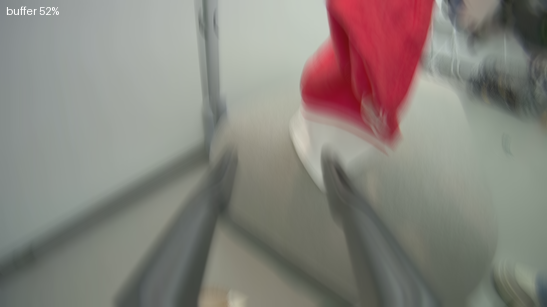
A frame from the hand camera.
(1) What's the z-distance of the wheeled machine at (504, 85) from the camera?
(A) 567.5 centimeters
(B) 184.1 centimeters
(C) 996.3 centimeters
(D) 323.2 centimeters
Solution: (B) 184.1 centimeters
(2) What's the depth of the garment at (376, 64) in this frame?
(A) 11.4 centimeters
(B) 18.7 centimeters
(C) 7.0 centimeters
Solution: (B) 18.7 centimeters
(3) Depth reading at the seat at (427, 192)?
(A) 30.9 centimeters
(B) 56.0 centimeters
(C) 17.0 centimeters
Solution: (A) 30.9 centimeters
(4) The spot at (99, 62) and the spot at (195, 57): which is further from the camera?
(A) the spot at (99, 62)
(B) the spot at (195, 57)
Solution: (B) the spot at (195, 57)
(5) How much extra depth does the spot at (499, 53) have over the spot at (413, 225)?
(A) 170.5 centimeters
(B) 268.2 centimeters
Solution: (A) 170.5 centimeters
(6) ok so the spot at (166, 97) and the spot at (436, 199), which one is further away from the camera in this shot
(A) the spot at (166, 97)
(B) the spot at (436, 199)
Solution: (A) the spot at (166, 97)
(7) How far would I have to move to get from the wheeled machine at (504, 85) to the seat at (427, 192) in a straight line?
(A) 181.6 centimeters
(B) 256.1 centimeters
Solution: (B) 256.1 centimeters
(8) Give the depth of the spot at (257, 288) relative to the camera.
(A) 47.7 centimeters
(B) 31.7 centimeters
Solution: (A) 47.7 centimeters
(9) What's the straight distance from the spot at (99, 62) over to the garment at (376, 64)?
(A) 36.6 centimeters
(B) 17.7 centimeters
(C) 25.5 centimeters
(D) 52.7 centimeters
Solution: (D) 52.7 centimeters
